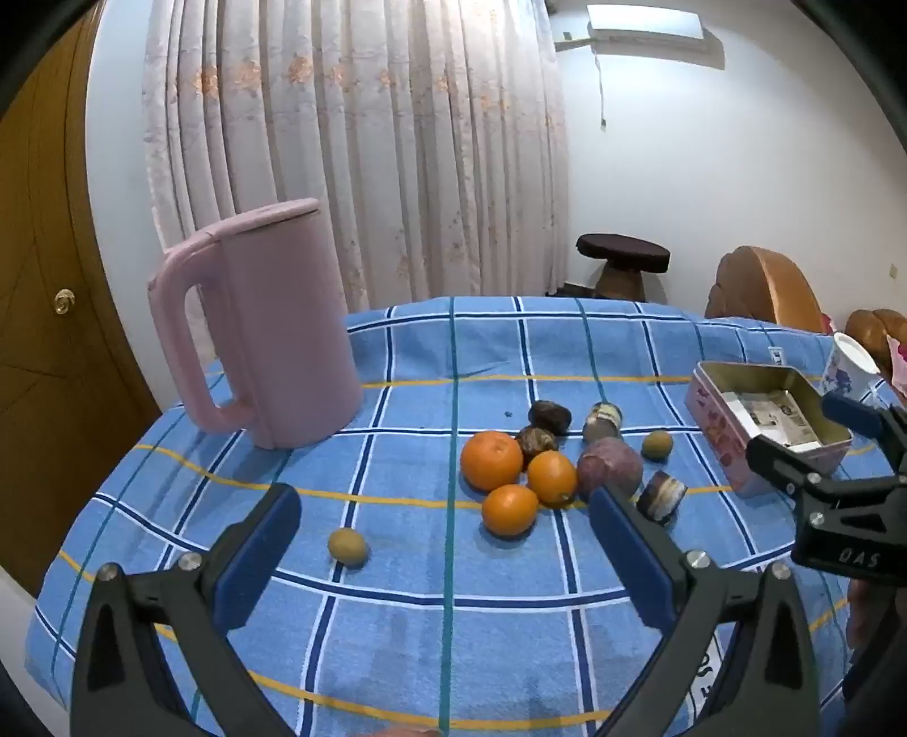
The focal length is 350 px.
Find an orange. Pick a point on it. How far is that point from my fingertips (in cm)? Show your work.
Where the fingertips would meet: pixel (443, 478), depth: about 13.1 cm
Orange: pixel (492, 456), depth: about 24.0 cm
Forward = object depth - fingertip depth = 24.0 - 13.1 = 10.9 cm
Right of the fingertips: about 3.5 cm
Down from the fingertips: about 1.4 cm
Straight-line distance = sqrt(forward^2 + right^2 + down^2) = sqrt(10.9^2 + 3.5^2 + 1.4^2) = 11.5 cm
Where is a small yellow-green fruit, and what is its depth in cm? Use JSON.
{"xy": [347, 546], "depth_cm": 20.1}
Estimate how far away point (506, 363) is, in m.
0.37
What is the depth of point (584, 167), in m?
1.94
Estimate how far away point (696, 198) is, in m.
1.60
